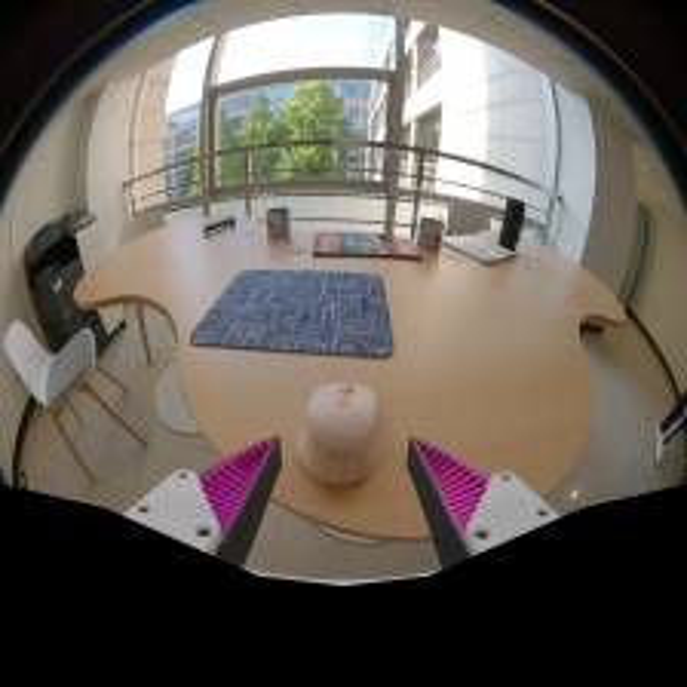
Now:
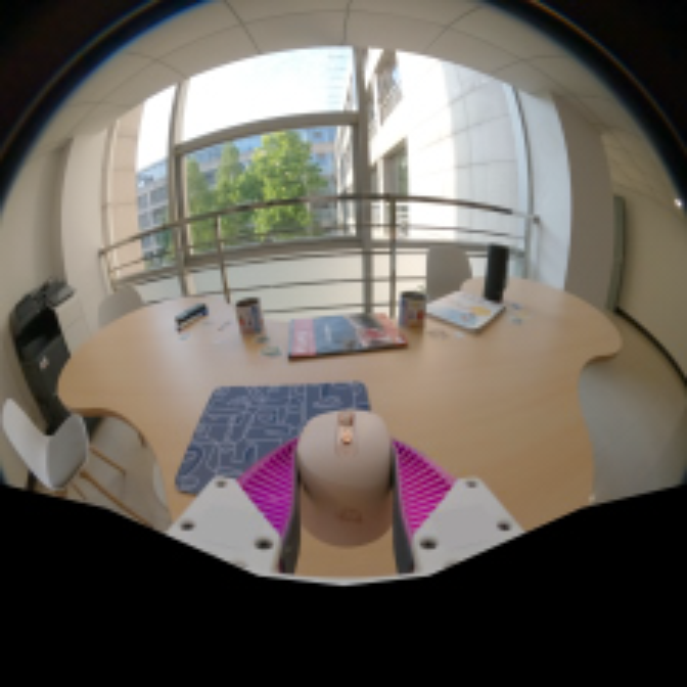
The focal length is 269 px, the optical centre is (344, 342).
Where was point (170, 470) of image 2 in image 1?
[186, 329]
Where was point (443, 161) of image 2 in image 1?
[475, 128]
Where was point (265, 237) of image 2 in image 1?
[292, 174]
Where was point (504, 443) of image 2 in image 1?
[507, 340]
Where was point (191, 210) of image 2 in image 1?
[220, 146]
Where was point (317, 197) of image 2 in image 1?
[346, 142]
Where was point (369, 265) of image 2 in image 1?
[393, 210]
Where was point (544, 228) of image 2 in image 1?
[566, 207]
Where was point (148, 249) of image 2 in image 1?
[173, 182]
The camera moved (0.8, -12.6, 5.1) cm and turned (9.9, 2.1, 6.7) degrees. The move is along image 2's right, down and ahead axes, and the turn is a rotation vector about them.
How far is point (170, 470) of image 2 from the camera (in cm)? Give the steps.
Same point in image 1: (186, 329)
Lens distortion: too large to triangulate
Estimated depth: about 31.7 cm
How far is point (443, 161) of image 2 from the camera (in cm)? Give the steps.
Same point in image 1: (475, 128)
Lens distortion: too large to triangulate
Estimated depth: about 213.8 cm
